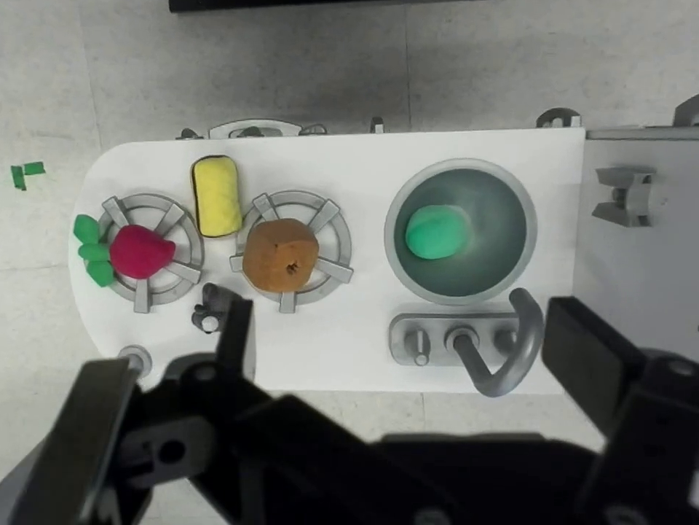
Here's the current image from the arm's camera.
> How distant is the round grey sink at pixel (500, 238) from the hooked grey tap at pixel (524, 360) in inches? Roughly is fine. Answer in JSON.
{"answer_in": 9}
> How distant is the point at (518, 255) from the rounded green plush toy at pixel (436, 231) in inches? Roughly is fine. Answer in JSON.
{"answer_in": 4}
> How distant is the point at (554, 383) from the point at (610, 412) in inches? Roughly is fine. Answer in JSON.
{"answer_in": 21}
> How distant is the point at (171, 327) from the point at (301, 194) in inches? Roughly is fine. Answer in JSON.
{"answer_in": 9}
